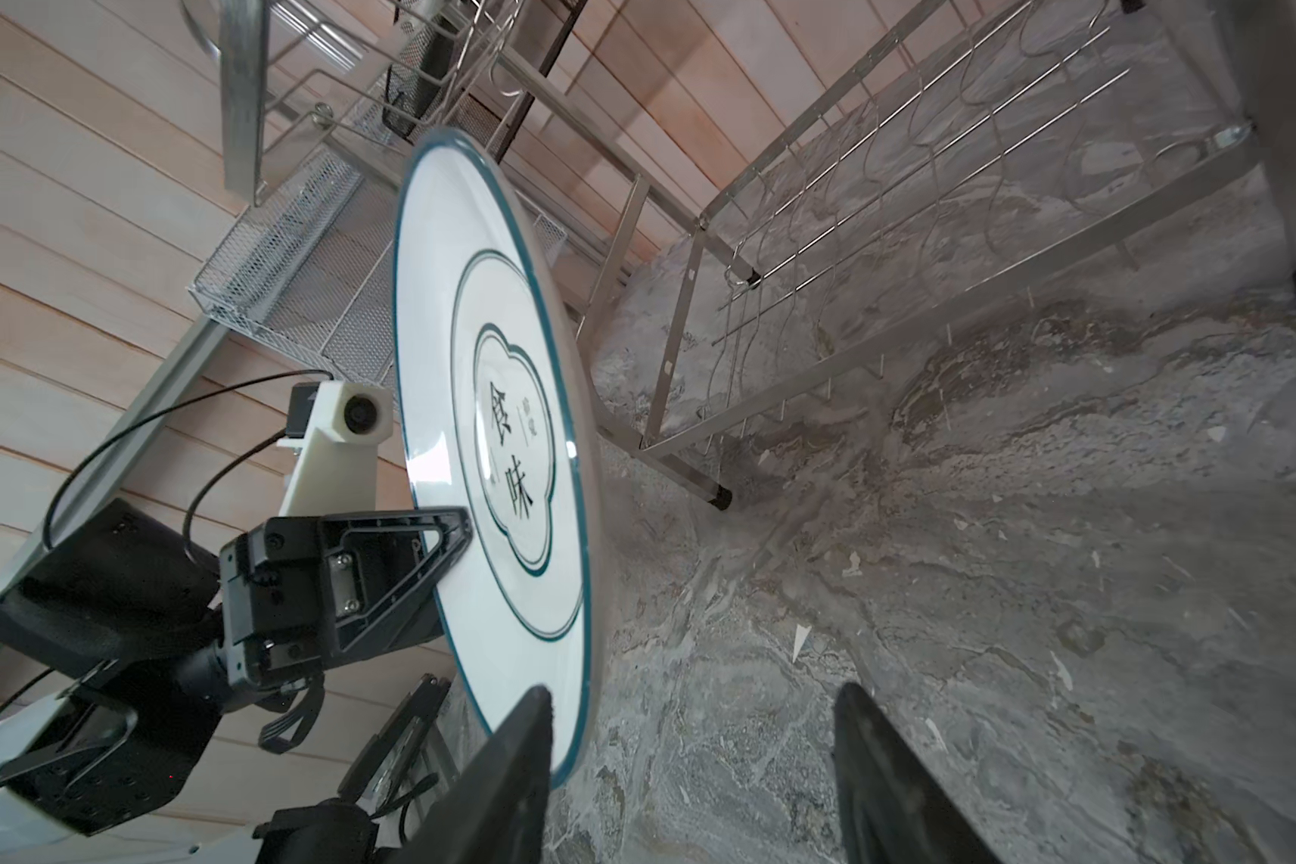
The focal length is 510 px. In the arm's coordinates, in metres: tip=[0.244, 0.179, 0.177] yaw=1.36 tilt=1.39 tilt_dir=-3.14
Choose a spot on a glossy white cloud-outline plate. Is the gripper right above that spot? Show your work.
Glossy white cloud-outline plate: pixel (481, 328)
Going straight down, the gripper lands at: (1057, 837)
Error right in the image ≈ -0.061 m
Error up in the image ≈ 0.137 m
Image right, in the arm's axes = (cos(yaw), sin(yaw)) = (cos(1.36), sin(1.36)) = (0.209, 0.978)
Image up, in the arm's axes = (-sin(yaw), cos(yaw)) = (-0.978, 0.209)
Move = error right × image right + error up × image up = -0.061 × (0.209, 0.978) + 0.137 × (-0.978, 0.209) = (-0.147, -0.031) m
New position = tip + move = (0.244, 0.179) + (-0.147, -0.031) = (0.097, 0.148) m
Length of the move = √((-0.147)² + (-0.031)²) = 0.150 m
Lined up (within 0.02 m)? 0.150 ≥ 0.02, so no
